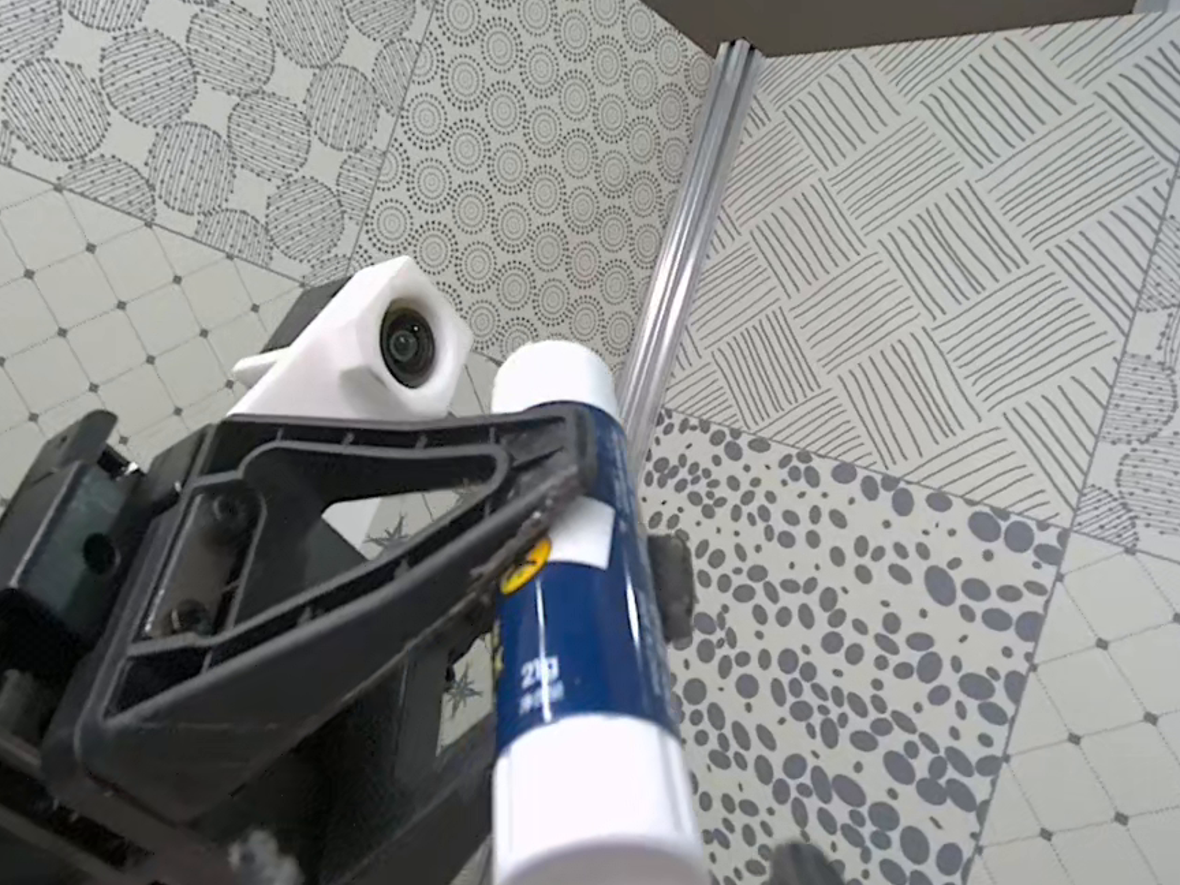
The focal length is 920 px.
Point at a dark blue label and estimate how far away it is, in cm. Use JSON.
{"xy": [581, 643], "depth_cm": 11.8}
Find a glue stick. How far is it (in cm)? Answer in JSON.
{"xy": [598, 848], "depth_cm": 10.0}
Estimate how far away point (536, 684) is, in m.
0.12
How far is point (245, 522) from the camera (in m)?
0.16
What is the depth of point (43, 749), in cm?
13.3
